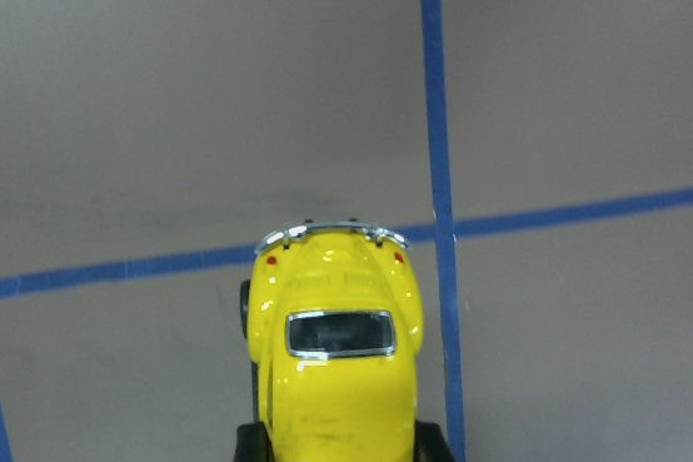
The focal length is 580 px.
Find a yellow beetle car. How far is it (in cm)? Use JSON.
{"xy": [333, 312], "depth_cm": 14.5}
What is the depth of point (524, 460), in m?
0.36
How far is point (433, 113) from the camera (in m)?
0.31
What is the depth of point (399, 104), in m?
0.31
